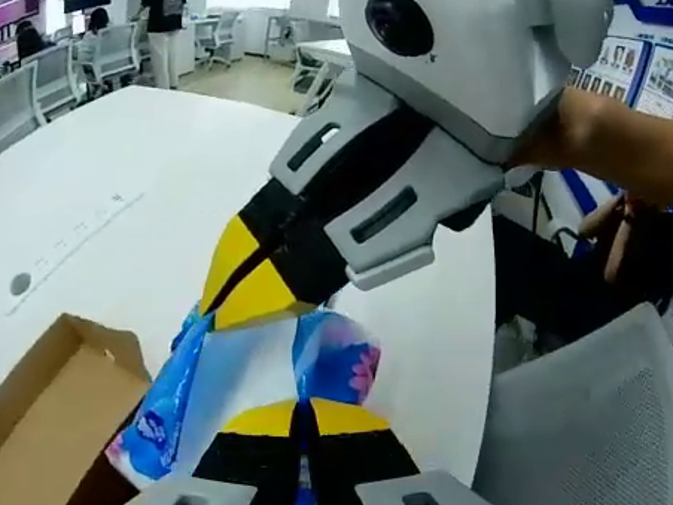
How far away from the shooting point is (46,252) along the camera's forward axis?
1.000 feet

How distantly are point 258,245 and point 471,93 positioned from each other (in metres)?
0.09

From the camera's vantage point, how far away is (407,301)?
1.274ft

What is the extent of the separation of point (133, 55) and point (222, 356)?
3.43 meters

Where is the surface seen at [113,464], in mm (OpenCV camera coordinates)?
(-105, 104, 98)

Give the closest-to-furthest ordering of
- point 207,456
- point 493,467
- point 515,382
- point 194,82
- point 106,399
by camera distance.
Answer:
point 207,456, point 106,399, point 493,467, point 515,382, point 194,82

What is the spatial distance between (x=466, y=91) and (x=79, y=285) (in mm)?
421

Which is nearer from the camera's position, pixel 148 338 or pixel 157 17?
pixel 148 338

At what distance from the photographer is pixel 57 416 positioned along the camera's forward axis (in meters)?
0.18

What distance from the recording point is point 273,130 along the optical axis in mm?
655

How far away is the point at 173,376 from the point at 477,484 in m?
0.33

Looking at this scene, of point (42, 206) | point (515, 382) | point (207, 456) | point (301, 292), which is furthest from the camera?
point (42, 206)

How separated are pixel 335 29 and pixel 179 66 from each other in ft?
6.91

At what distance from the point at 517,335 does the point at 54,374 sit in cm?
153.0

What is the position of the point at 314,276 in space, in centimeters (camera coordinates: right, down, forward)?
(-0.7, 0.8, 10.8)

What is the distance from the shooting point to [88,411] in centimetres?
19.4

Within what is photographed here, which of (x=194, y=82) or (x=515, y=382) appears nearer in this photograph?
(x=515, y=382)

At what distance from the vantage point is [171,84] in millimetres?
2843

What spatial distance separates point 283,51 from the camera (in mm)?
4068

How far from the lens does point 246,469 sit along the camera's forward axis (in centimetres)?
5.8

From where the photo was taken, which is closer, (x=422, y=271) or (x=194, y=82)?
(x=422, y=271)

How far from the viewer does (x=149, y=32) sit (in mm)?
2185

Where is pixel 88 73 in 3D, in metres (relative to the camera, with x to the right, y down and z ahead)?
(-2.263, -1.724, 1.893)
